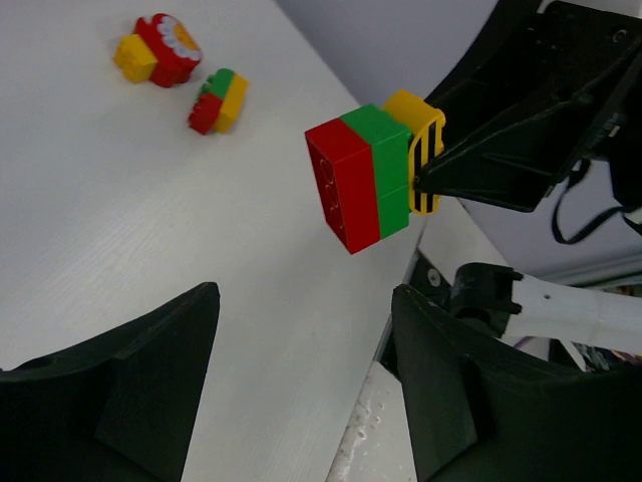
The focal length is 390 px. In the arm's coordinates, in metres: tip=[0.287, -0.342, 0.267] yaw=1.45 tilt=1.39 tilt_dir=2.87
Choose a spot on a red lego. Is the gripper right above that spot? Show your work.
Red lego: at (339, 155)
Going straight down, the gripper lands at: (124, 368)
Offset right in the image ≈ 0.007 m
Offset up in the image ≈ 0.059 m
Image right, in the arm's axes = (cos(yaw), sin(yaw)) = (cos(1.45), sin(1.45)) = (0.121, 0.993)
Image up, in the arm's axes = (-sin(yaw), cos(yaw)) = (-0.993, 0.121)
Move = offset right × image right + offset up × image up = 0.007 × (0.121, 0.993) + 0.059 × (-0.993, 0.121) = (-0.058, 0.014) m
Target = tip + move = (0.287, -0.342) + (-0.058, 0.014) = (0.229, -0.328) m
Distance to move = √((-0.058)² + 0.014²) = 0.060 m
Lined up (within 0.02 m)? 0.060 ≥ 0.02, so no
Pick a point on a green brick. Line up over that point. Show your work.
Green brick: at (386, 136)
Going straight down, the gripper lands at: (124, 368)
Offset right in the image ≈ 0.022 m
Offset up in the image ≈ 0.069 m
Image right, in the arm's axes = (cos(yaw), sin(yaw)) = (cos(1.45), sin(1.45)) = (0.121, 0.993)
Image up, in the arm's axes = (-sin(yaw), cos(yaw)) = (-0.993, 0.121)
Move = offset right × image right + offset up × image up = 0.022 × (0.121, 0.993) + 0.069 × (-0.993, 0.121) = (-0.066, 0.030) m
Target = tip + move = (0.287, -0.342) + (-0.066, 0.030) = (0.221, -0.312) m
Distance to move = √((-0.066)² + 0.030²) = 0.072 m
Already lined up (within 0.02 m)? 0.072 ≥ 0.02, so no
